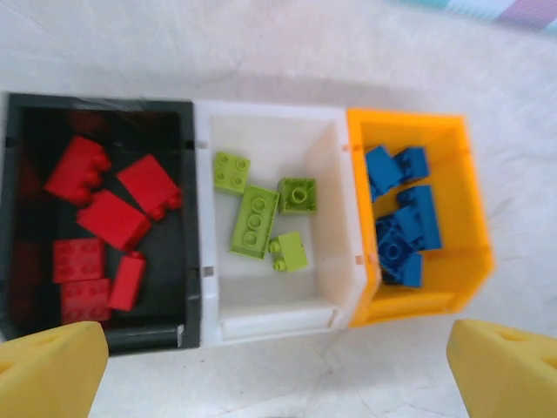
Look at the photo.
[request] Which horizontal direction in the frame leads the orange bin located at (405, 120) to the black bin located at (193, 219)?
[reply] left
[request] Would translating the white bin located at (339, 174) in the image's +x direction increase its horizontal distance from the gripper? Reply YES or NO.
[reply] YES
[request] Relative to the photo, should the black bin located at (193, 219) be pushed down or up so it arrives at the orange bin located at (405, 120)?
[reply] up
